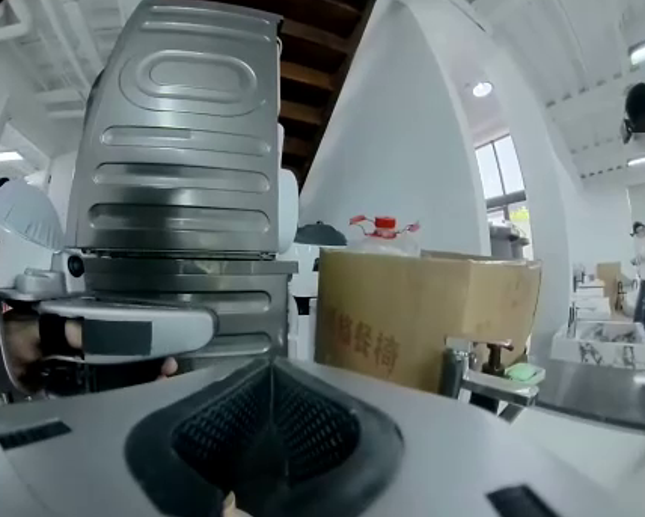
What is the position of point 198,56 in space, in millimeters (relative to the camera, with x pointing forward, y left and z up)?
(404, 298, 527)

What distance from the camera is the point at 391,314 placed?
51.8cm

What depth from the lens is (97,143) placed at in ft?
0.98

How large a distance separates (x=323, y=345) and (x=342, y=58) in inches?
66.67

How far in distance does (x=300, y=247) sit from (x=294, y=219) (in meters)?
0.65

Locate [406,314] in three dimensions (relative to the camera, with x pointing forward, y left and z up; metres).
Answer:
(0.485, -0.181, -0.119)

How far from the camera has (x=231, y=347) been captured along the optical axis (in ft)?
1.44

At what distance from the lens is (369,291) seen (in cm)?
58.0

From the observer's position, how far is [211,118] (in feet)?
1.40

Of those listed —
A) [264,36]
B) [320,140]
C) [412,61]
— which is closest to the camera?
[264,36]

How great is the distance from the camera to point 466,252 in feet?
2.86

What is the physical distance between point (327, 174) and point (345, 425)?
1751mm

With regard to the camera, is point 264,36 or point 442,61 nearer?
point 264,36

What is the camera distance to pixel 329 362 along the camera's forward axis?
2.351 ft

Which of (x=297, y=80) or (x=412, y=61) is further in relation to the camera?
(x=297, y=80)

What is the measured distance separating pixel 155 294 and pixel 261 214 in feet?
0.91

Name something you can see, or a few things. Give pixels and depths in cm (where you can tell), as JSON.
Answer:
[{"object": "clear bottle", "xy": [389, 228]}, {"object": "brown cardboard box", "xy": [430, 308], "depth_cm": 43.9}, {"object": "ribbed grey metal casing", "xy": [183, 143], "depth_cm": 39.7}]

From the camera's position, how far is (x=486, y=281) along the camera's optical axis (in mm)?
400
